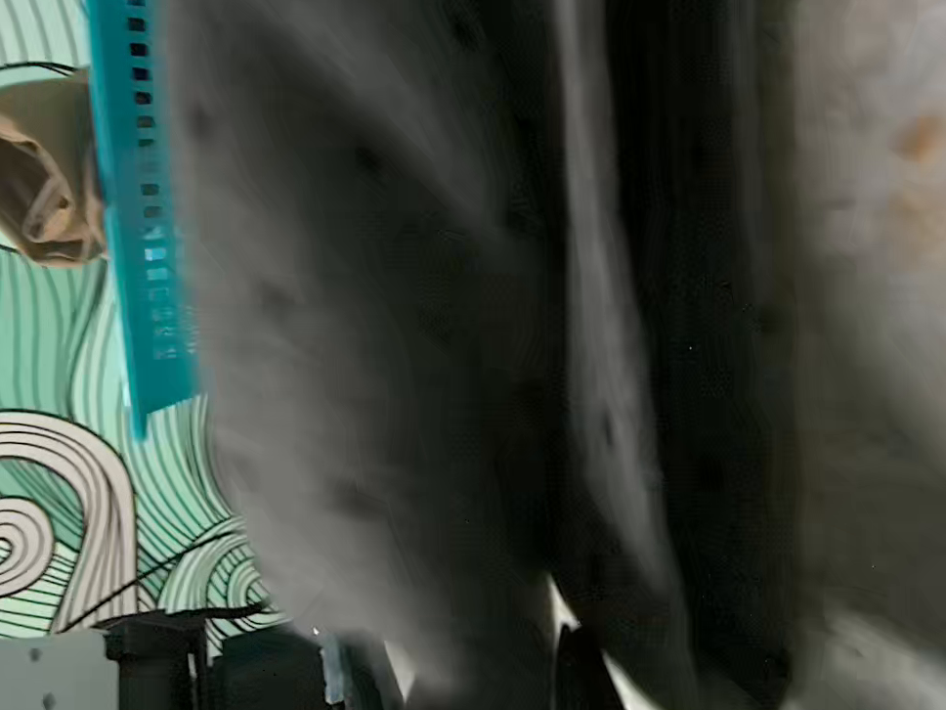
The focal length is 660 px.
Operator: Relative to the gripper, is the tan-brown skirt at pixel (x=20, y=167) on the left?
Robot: yep
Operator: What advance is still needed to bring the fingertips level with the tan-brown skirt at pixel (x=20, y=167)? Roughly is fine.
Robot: 0.26 m
